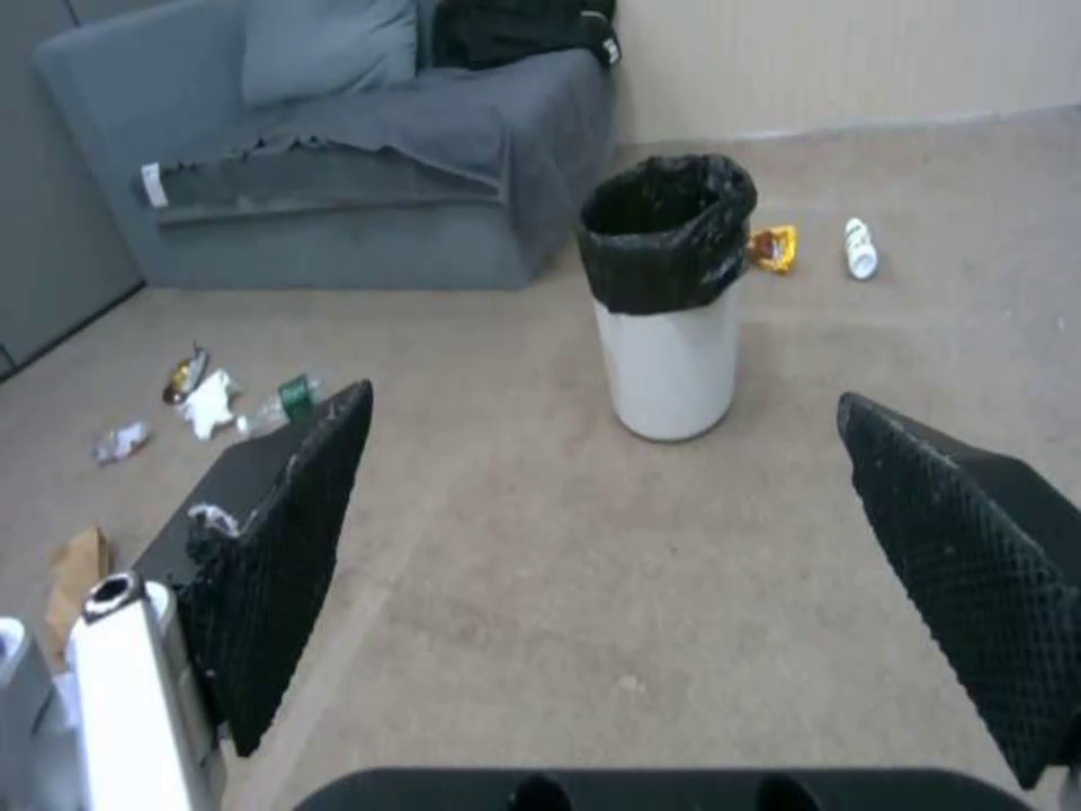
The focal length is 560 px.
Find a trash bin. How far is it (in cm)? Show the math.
Location: (636, 268)
Endpoints: (590, 286), (738, 303)
Size in pixels = sqrt((738 - 590)^2 + (303 - 286)^2) = 149 px
Physical size: about 20.1 cm
Distance = focal length * physical size / size in pixels = 560 * 20.1 / 149 = 75.5 cm
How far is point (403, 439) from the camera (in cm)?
98.3
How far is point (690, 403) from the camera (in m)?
0.80
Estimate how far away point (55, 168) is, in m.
1.59
